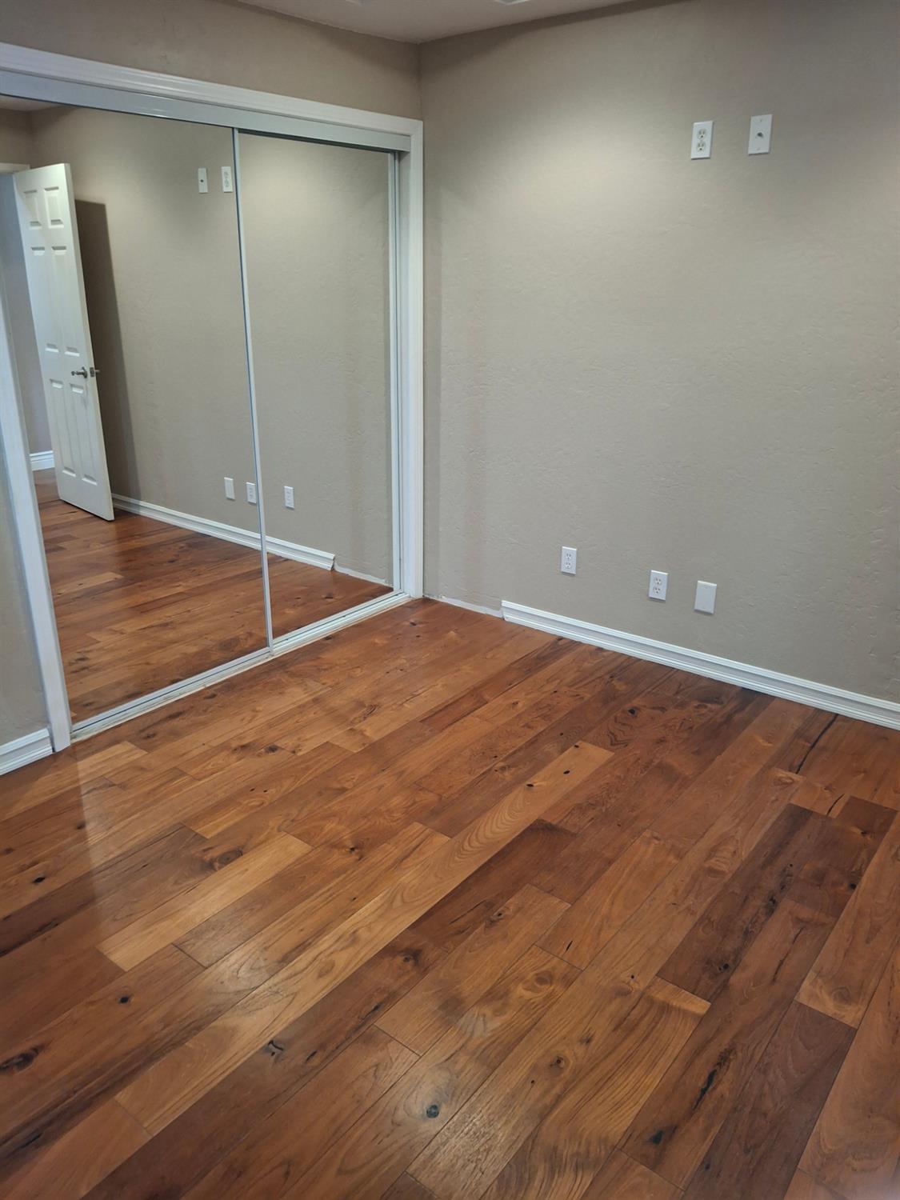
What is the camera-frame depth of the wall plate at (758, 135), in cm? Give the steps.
Opposite edges: (762, 115), (758, 155)
Physical size parallel to the image plane: about 13.2 cm
Size in the image = sqrt((762 - 758)^2 + (155 - 115)^2) = 40 px
Focal length: about 870 px
Distance = focal length * physical size / size in the image = 870 * 13.2 / 40 = 287.1 cm
